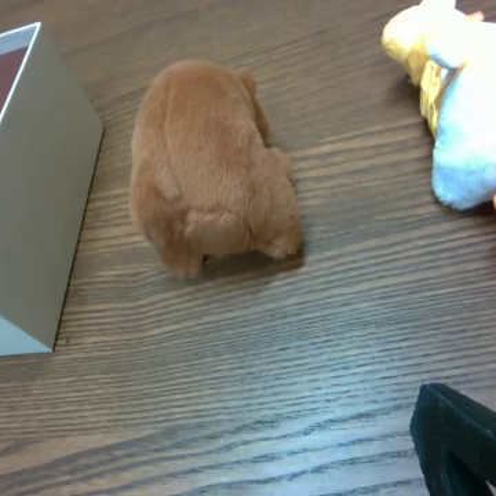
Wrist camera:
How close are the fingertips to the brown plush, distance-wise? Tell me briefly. It's 12.6 cm.
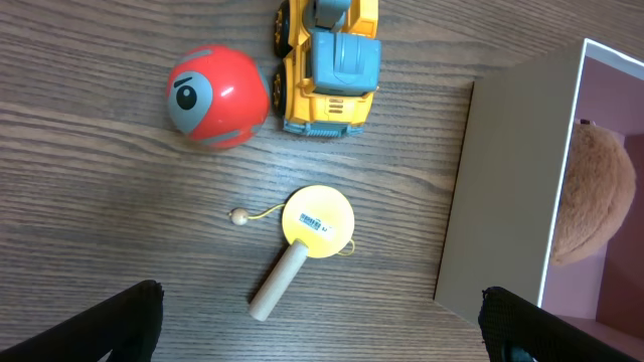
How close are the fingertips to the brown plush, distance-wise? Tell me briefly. It's 20.7 cm.
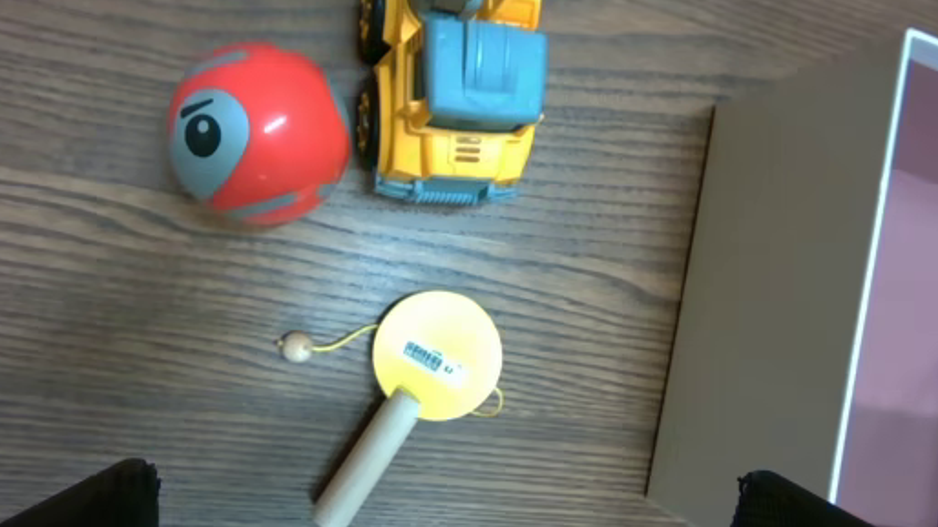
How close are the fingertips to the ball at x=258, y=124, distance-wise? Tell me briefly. It's 12.3 cm.
